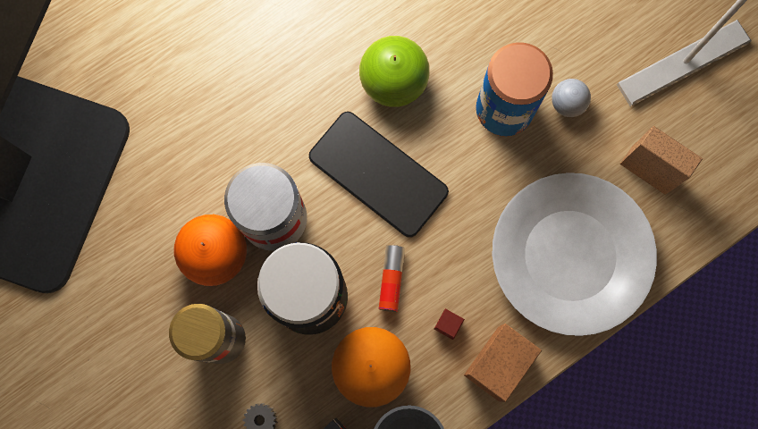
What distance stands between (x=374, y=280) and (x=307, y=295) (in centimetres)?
15.3

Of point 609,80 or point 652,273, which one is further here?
point 609,80

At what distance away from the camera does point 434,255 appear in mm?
971

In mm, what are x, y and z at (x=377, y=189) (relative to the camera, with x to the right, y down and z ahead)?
(-1, -27, 977)

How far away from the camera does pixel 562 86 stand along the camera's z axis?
96.9cm

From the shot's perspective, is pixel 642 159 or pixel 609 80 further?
pixel 609 80

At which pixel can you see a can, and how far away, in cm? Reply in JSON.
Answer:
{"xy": [513, 88], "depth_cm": 88.0}

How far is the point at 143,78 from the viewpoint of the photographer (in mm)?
1012

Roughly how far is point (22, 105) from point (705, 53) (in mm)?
778

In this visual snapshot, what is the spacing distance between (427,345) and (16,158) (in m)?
0.49

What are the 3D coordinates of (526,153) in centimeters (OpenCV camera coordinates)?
(16.7, -6.9, 99.3)

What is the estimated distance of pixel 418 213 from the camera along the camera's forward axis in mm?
972

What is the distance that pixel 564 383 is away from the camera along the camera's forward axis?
166.3 centimetres

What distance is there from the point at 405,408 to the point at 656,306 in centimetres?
97.9

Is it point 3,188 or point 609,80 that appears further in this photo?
point 609,80

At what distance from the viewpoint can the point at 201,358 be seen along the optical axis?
2.695ft

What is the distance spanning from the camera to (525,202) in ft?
3.16

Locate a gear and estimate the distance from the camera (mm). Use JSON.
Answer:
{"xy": [261, 411], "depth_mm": 920}

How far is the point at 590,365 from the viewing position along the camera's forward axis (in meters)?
1.67
